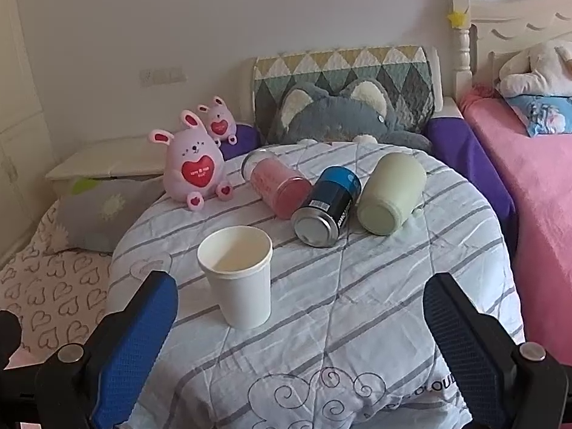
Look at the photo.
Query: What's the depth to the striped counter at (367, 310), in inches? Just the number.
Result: 14.4
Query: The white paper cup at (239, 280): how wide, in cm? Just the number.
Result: 6.0
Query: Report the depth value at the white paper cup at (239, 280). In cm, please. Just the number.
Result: 33.0
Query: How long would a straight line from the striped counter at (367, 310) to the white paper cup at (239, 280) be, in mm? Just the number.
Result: 137
